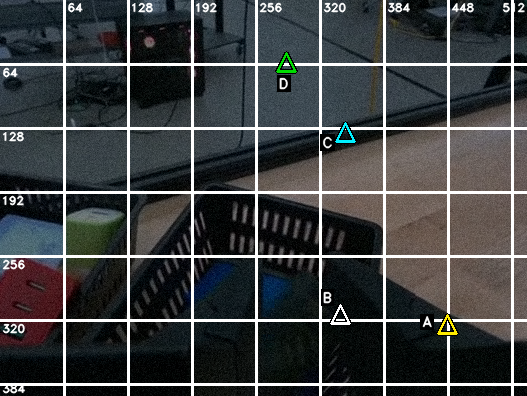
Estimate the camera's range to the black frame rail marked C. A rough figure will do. Around 0.4 metres
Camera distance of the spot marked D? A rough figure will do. Around 2.9 metres
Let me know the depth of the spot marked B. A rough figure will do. Around 0.1 metres
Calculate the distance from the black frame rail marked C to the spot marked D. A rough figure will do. Around 2.8 metres
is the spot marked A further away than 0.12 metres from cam No
